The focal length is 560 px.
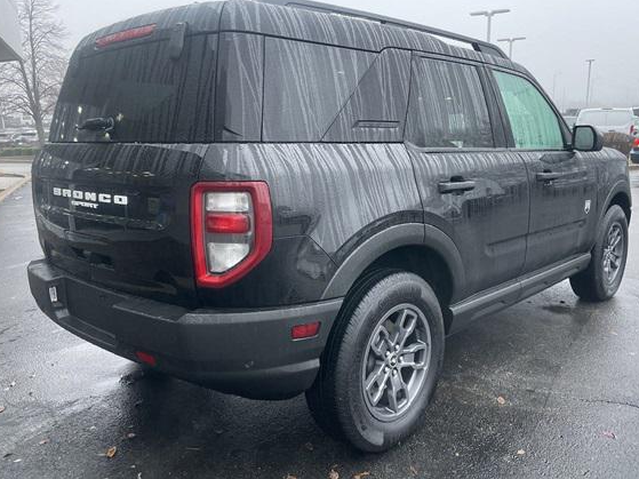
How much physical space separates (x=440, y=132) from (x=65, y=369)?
2.85 metres

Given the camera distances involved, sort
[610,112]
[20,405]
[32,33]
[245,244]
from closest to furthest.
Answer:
[245,244], [20,405], [610,112], [32,33]

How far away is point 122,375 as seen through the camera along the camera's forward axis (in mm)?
3631

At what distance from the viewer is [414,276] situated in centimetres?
283

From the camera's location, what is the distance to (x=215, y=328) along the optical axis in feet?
7.10

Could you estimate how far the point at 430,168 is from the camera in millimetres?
2851

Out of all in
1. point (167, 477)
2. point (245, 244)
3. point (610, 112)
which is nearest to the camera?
point (245, 244)

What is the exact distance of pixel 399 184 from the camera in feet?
8.74

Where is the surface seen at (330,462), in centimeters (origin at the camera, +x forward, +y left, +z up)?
(265, -5, -106)

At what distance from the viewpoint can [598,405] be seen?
123 inches

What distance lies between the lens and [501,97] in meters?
3.59

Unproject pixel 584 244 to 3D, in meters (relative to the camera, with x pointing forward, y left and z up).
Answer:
(4.40, -2.11, -0.04)

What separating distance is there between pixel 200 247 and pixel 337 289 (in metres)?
0.61

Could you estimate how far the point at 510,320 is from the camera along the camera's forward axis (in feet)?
15.0

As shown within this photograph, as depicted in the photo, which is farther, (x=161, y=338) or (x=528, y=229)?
(x=528, y=229)

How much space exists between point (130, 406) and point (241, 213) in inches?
67.3

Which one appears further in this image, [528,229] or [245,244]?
[528,229]

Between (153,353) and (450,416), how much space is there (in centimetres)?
166

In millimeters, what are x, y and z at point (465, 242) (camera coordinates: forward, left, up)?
(3072, -811, -19)

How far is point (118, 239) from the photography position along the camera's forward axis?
2439mm

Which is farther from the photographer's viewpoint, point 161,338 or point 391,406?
point 391,406

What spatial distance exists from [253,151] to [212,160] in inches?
6.5

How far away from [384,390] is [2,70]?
123 ft
